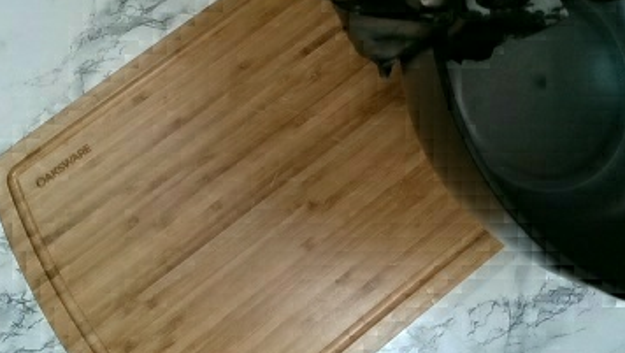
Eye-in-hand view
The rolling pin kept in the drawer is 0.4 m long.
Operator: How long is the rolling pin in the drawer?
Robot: The rolling pin is 0.4 m long.
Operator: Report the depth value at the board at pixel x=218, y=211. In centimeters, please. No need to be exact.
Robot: 41
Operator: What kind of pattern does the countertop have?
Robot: It has a white marble pattern with grey veins.
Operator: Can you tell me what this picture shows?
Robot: A wooden cutting board lies on a white and grey marble-patterned surface, with a dark, rounded object partly covering it on the right.
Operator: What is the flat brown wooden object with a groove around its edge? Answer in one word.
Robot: Board
